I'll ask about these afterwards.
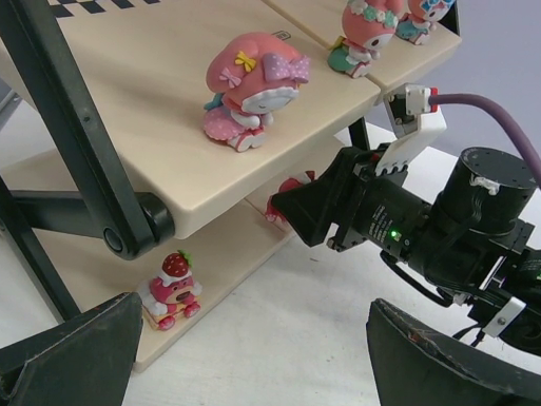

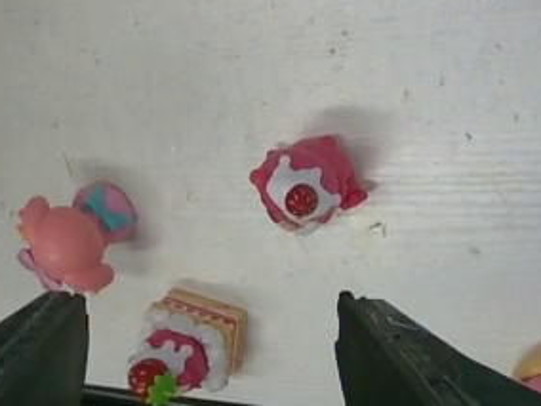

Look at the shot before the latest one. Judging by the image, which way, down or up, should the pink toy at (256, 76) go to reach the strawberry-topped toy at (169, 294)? down
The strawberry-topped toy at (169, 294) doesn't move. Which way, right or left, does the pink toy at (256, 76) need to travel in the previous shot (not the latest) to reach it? left
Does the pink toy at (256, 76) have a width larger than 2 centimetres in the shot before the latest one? Yes
